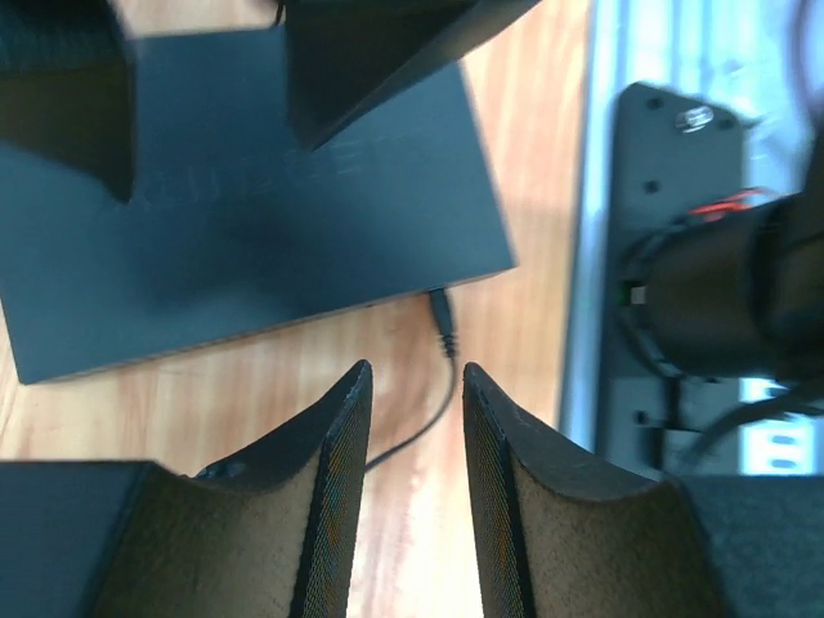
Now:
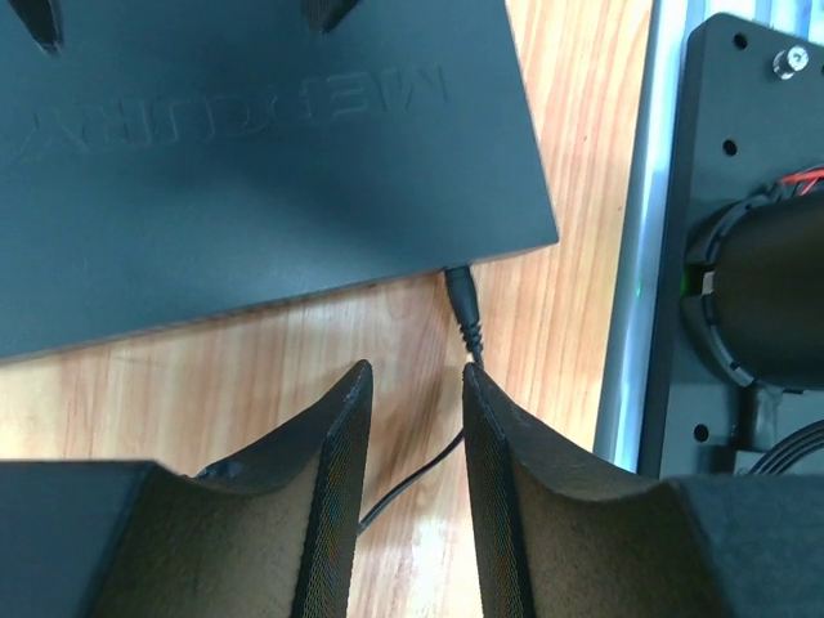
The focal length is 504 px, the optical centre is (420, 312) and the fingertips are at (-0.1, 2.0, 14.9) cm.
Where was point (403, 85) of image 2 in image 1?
[391, 149]
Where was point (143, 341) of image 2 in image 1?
[184, 357]
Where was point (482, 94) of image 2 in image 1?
[452, 154]
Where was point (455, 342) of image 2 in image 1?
[438, 349]
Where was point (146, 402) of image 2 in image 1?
[188, 406]
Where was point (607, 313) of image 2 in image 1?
[560, 324]
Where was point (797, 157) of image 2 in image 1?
[704, 194]
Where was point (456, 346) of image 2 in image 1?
[438, 353]
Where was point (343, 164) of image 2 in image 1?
[345, 211]
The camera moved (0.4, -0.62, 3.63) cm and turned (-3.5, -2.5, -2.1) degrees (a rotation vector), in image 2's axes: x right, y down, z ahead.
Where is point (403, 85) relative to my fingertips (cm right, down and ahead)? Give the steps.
Same point in image 1: (391, 149)
Lens distortion: small
Corrected for the turn = (391, 149) rotated by (3.5, 2.5, 2.1) degrees = (419, 114)
Parallax in y = 114 - 85 = 29 px
Pixels from centre = 114 - 312 = -198 px
Depth = (focal length * move down - pixels from centre * move ahead) / parallax = (504 * (-0.62) - (-198) * 3.63) / 29 = (-312.48 - (-718.74)) / 29 = 406.26 / 29 = 14.0 cm
Right of the camera = (x - centre x) * depth / focal length = (403 - 420) * 14.0 / 504 = -0.5 cm
Down from the camera = (y - centre y) * depth / focal length = (85 - 312) * 14.0 / 504 = -6.3 cm
From the fingertips = (right, down, depth) - fingertips = (-0.5, -6.3, 14.0) - (-0.1, 2.0, 14.9) = (-0.4, -8.3, -0.9) cm
Between the fingers? no
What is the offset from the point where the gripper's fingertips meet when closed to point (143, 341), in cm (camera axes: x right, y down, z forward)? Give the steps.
Same point in image 1: (184, 357)
Lens distortion: small
Corrected for the turn = (184, 357) rotated by (3.5, 2.5, 2.1) degrees = (210, 317)
Parallax in x = 210 - 143 = 67 px
Pixels from centre = 210 - 420 = -210 px
Depth = (focal length * move right - pixels from centre * move ahead) / parallax = (504 * 0.4 - (-210) * 3.63) / 67 = (201.6 - (-762.3)) / 67 = 963.9 / 67 = 14.4 cm
Right of the camera = (x - centre x) * depth / focal length = (143 - 420) * 14.4 / 504 = -7.9 cm
Down from the camera = (y - centre y) * depth / focal length = (341 - 312) * 14.4 / 504 = 0.8 cm
From the fingertips = (right, down, depth) - fingertips = (-7.9, 0.8, 14.4) - (-0.1, 2.0, 14.9) = (-7.8, -1.2, -0.5) cm
Between the fingers? no
